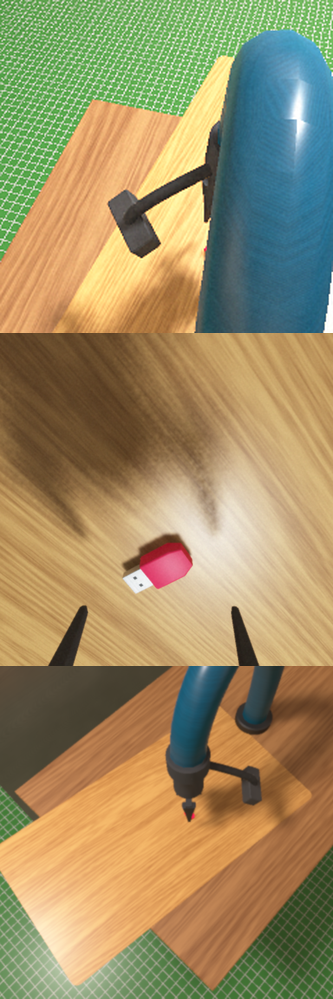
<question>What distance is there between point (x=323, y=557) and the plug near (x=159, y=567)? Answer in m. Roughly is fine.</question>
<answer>about 0.08 metres</answer>
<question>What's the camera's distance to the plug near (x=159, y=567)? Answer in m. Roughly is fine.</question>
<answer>about 0.15 metres</answer>
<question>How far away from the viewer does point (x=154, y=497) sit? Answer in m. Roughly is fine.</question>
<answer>about 0.15 metres</answer>
